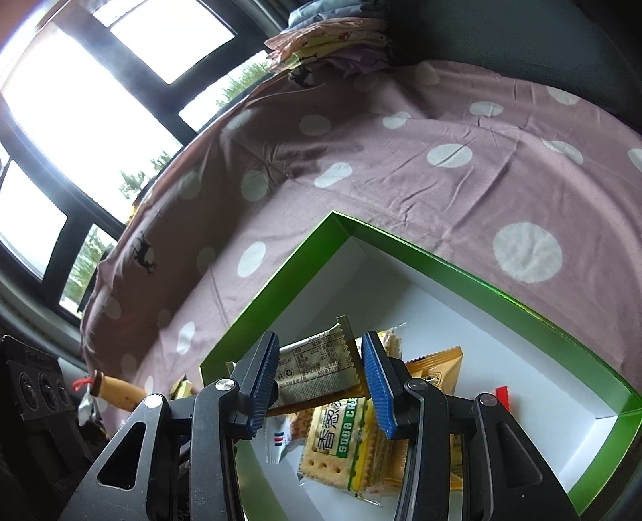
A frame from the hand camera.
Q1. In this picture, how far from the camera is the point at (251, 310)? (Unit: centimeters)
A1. ~21.7 centimeters

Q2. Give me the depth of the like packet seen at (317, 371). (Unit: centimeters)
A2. ~11.7 centimeters

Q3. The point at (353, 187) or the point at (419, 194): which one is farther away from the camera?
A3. The point at (353, 187)

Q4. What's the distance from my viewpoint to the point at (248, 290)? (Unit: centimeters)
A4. ~36.0 centimeters

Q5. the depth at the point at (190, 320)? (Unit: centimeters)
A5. ~43.3 centimeters

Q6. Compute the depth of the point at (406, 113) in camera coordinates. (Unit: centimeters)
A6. ~39.1 centimeters

